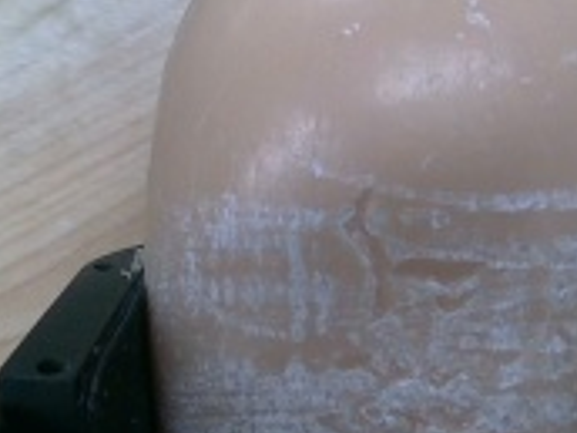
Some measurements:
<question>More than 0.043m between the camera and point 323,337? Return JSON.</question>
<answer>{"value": true}</answer>
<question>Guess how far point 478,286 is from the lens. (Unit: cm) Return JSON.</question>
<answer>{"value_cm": 6.8}</answer>
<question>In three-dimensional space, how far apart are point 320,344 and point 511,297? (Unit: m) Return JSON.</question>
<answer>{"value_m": 0.019}</answer>
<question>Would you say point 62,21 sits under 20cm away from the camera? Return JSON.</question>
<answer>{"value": true}</answer>
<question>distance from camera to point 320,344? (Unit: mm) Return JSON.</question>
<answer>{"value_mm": 70}</answer>
